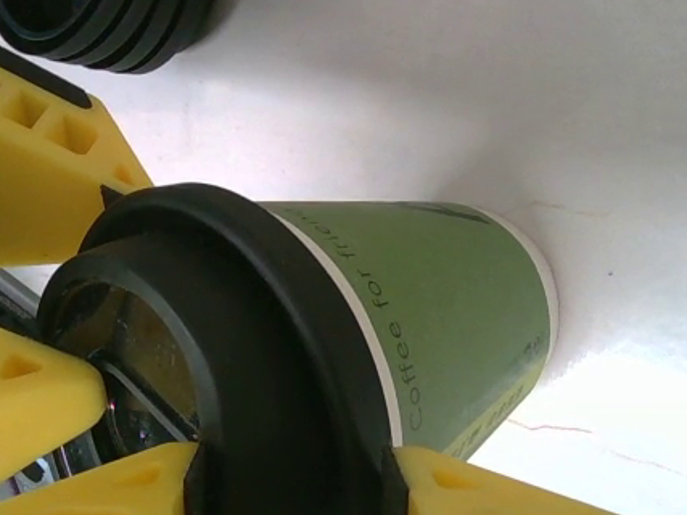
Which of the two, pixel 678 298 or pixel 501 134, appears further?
pixel 501 134

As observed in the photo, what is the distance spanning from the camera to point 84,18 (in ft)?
0.685

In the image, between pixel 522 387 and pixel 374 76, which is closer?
pixel 522 387

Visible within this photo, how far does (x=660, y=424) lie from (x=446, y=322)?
3.40 inches

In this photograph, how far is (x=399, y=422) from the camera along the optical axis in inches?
3.97

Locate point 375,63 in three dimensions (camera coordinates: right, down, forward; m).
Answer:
(0.010, -0.063, 0.207)

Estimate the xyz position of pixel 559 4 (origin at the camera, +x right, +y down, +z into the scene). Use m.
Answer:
(0.056, -0.066, 0.169)

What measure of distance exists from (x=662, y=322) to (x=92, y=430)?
13.9 centimetres

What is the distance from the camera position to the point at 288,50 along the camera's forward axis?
230mm

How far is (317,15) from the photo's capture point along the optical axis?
0.718 feet

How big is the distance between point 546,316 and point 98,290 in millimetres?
114

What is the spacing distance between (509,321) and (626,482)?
2.75 inches

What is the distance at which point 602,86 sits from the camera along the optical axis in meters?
0.166

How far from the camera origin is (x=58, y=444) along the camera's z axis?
116 millimetres

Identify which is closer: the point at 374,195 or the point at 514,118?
the point at 514,118

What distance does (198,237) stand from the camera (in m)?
0.104

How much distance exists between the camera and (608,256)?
0.172 meters

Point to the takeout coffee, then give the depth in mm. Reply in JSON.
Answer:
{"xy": [423, 313], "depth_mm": 115}
